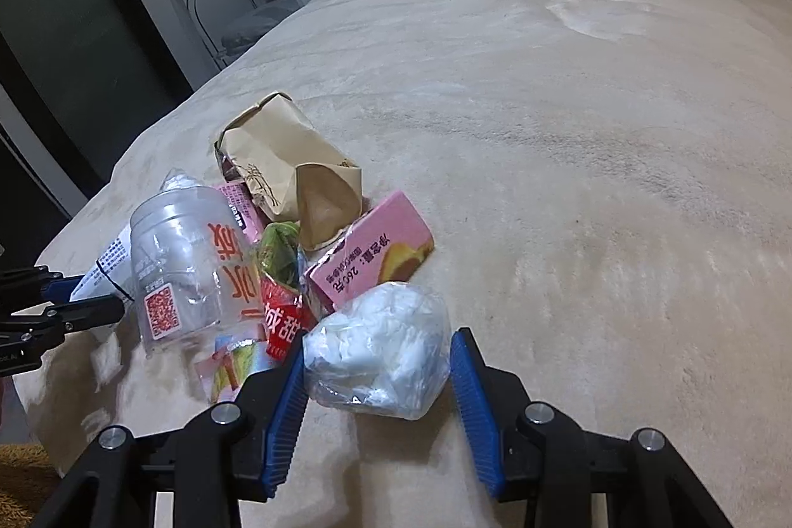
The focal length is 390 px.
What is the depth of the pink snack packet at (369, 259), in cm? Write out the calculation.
Real size ≈ 6.3 cm
Opposite edges: (320, 298), (422, 219)
Apparent size = sqrt((422 - 320)^2 + (298 - 219)^2) = 129 px
Distance = focal length * real size / apparent size = 390 * 6.3 / 129 = 19.0 cm
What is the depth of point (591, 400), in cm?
12.7
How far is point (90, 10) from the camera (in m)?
1.021
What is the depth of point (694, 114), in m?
0.185
